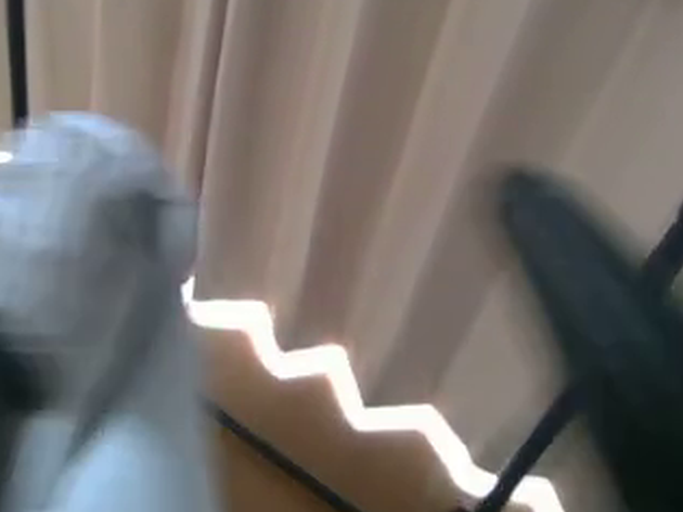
* **depth separation point [146, 48] to point [319, 419] (cm):** 17
* **point [543, 9] camera depth (cm):** 74
* **point [497, 346] distance from lens (cm):** 105
* **lens-to-point [317, 309] distance (cm):** 115
* **depth to point [402, 346] (cm):** 113
